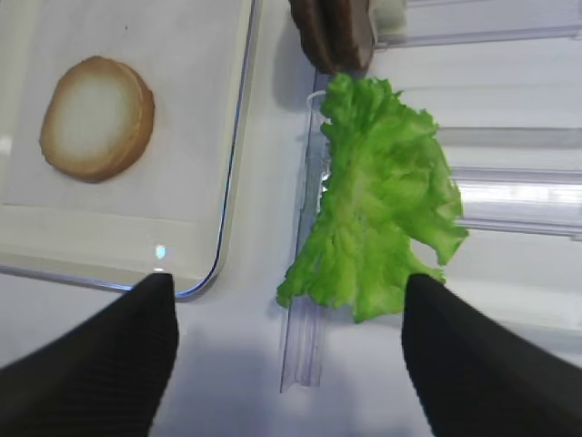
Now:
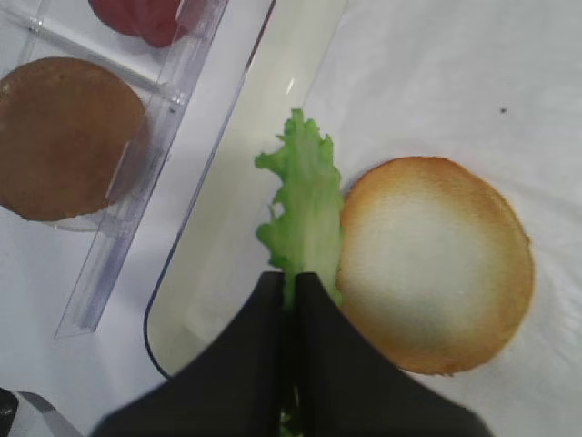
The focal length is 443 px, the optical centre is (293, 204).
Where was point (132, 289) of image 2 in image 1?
out of view
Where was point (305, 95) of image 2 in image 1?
[29, 61]
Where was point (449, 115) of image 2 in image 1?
[102, 38]
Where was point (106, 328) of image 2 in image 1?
out of view
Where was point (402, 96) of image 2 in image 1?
[78, 39]
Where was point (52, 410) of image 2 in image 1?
out of view
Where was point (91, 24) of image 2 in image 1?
out of view
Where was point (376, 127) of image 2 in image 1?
[68, 60]
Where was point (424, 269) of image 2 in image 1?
[94, 114]
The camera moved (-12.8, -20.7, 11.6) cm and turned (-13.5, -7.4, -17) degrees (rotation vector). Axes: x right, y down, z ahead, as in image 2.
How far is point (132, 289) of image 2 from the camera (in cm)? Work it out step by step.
In image 1: out of view, so can't triangulate
Estimated depth ≈ 30.0 cm
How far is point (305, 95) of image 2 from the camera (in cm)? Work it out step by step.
In image 1: (29, 61)
Lens distortion: small
Corrected for the turn = (29, 61) rotated by (13.5, 7.4, 17) degrees = (144, -122)
Shift in y = -122 - 95 = -217 px
Pixels from centre = -122 - 204 = -326 px
Depth = (focal length · move down - pixels from centre · move ahead) / shift = (443 · (-20.7) - (-326) · 11.6) / (-217) = (-9170.1 - (-3781.6)) / (-217) = -5388.5 / (-217) = 24.8 cm
